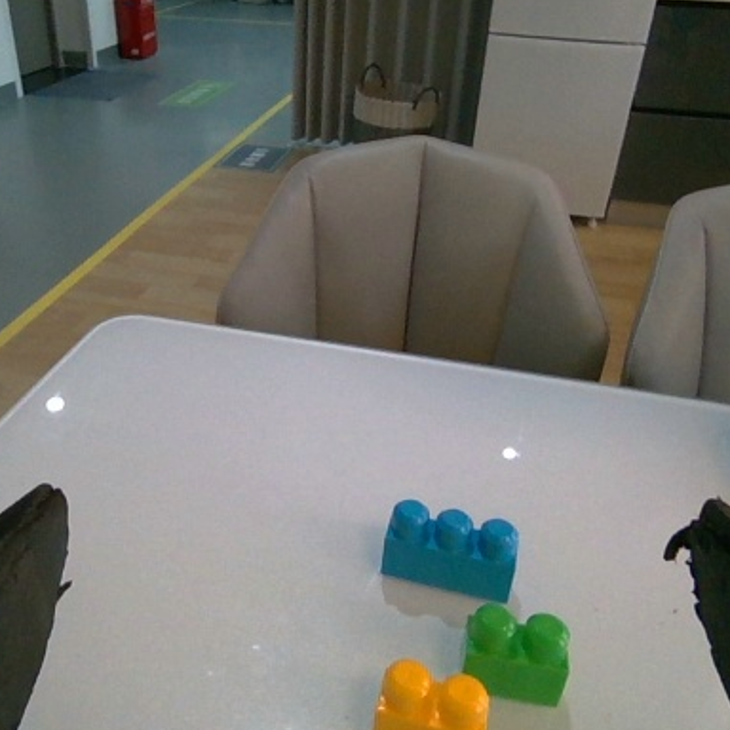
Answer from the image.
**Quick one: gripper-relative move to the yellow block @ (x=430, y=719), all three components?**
0.064 m right, 0.323 m down, 0.191 m forward

